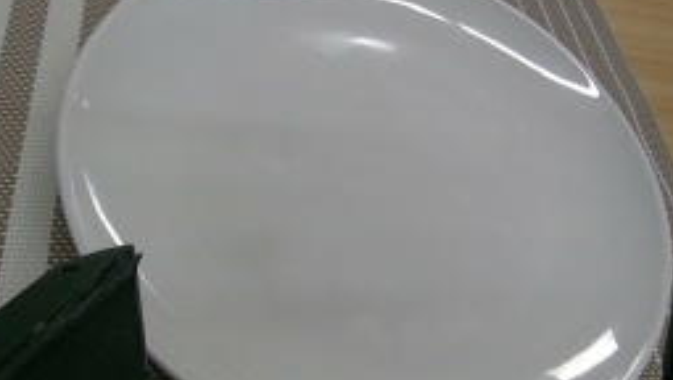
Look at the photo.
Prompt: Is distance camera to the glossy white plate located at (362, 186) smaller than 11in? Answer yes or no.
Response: yes

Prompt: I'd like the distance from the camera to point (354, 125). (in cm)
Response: That's 21.2cm.

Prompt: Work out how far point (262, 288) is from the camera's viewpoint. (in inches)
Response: Somewhere near 6.6in.

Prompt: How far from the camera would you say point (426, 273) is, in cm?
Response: Somewhere near 18.4cm.

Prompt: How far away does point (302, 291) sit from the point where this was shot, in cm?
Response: About 17.0cm from the camera.

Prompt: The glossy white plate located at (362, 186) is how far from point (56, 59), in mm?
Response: Roughly 110mm in a straight line.

